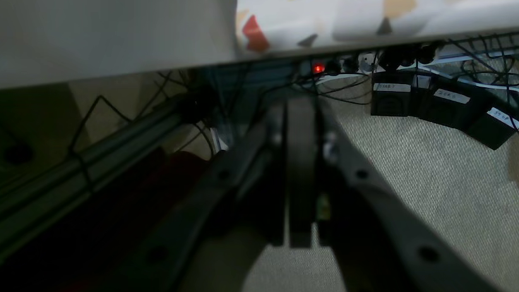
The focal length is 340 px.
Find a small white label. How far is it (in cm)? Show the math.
Location: (442, 93)
Opposite edges: (435, 92), (469, 100)
Apparent span = √((469 − 435)² + (100 − 92)²) = 35 px
Actual span ≈ 7.9 cm
Distance from the camera = focal length × actual span / apparent span = 340 × 7.9 / 35 = 76.7 cm
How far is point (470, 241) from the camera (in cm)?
97.0
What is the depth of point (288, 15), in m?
0.132
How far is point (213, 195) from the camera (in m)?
0.078
